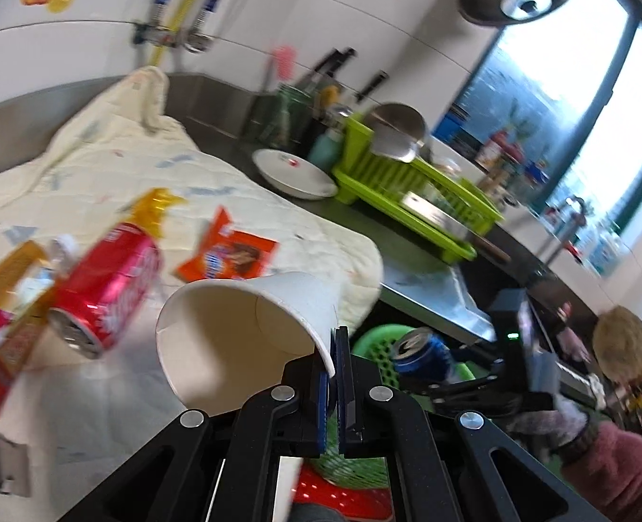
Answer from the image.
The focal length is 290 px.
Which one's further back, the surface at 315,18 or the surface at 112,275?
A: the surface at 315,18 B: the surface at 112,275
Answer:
A
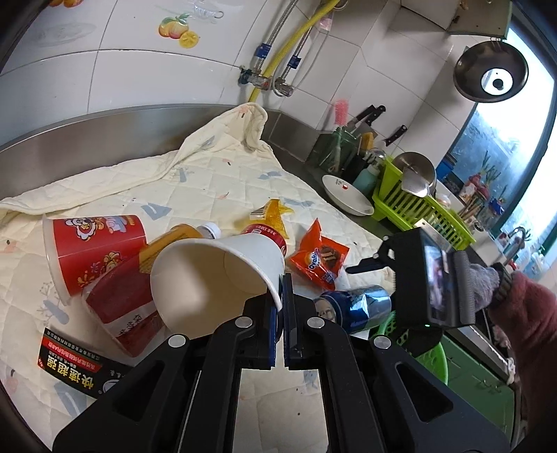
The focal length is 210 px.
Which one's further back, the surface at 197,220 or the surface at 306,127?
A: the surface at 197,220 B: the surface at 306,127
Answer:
B
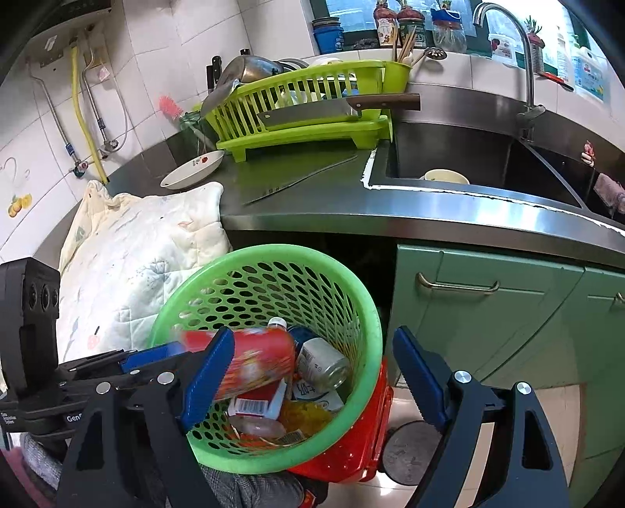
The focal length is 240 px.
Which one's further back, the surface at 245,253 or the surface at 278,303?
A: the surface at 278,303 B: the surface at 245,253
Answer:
A
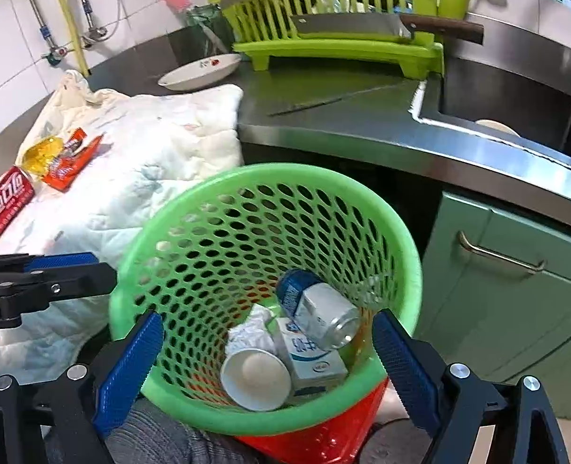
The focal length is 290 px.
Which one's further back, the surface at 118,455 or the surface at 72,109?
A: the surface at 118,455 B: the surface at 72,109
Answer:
B
